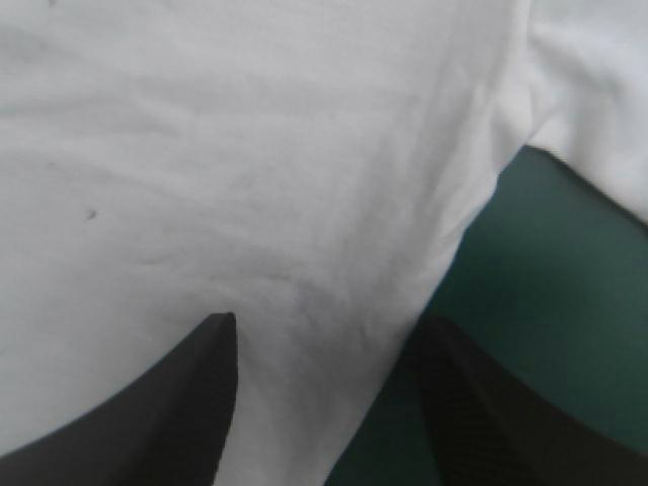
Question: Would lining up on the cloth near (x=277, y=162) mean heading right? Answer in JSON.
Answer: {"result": false}

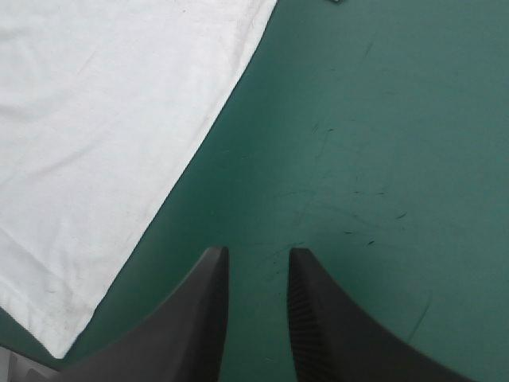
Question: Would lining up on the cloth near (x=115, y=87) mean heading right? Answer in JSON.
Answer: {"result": false}

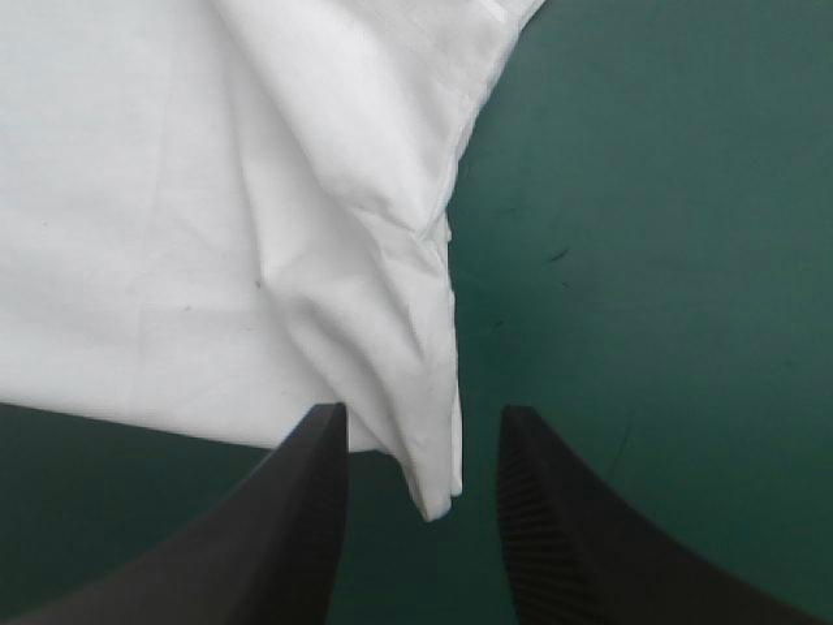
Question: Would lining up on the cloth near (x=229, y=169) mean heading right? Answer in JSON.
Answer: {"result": false}

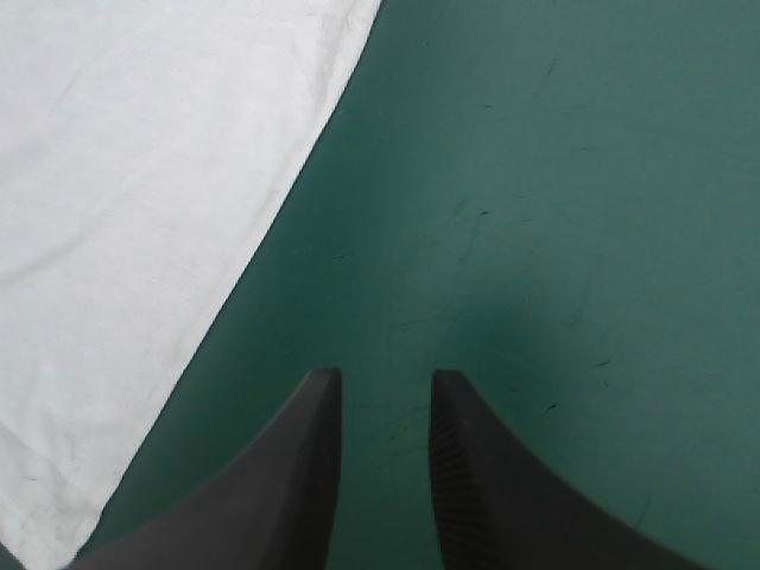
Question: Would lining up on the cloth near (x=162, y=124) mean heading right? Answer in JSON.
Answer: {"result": false}

